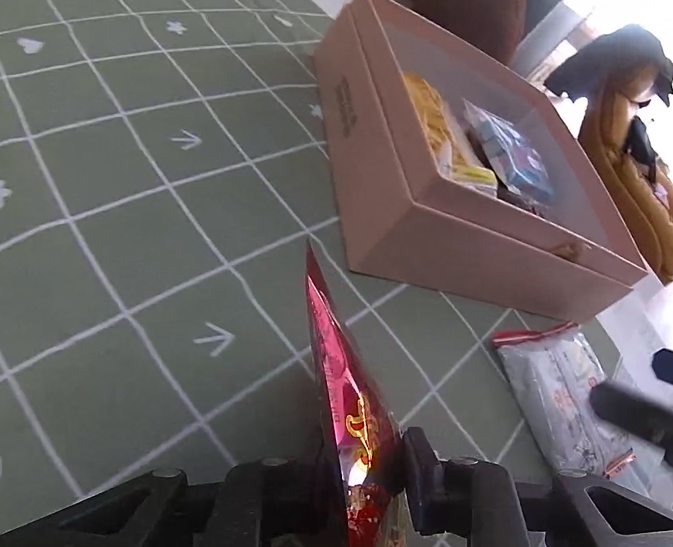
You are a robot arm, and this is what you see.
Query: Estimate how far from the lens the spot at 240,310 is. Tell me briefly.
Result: The camera is 19.3 centimetres from the spot at 240,310.
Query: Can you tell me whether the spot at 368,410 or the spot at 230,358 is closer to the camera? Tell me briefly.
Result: The spot at 368,410 is closer.
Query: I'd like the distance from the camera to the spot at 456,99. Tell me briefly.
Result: Close to 38.3 centimetres.
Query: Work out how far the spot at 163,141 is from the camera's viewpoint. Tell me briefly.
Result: Somewhere near 22.4 centimetres.
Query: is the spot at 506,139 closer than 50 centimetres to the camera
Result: yes
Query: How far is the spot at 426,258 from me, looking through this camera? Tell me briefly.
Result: That's 23.5 centimetres.
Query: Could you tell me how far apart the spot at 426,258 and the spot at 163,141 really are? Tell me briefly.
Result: Close to 14.0 centimetres.
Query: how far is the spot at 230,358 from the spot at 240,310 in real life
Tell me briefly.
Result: I'd say 2.2 centimetres.
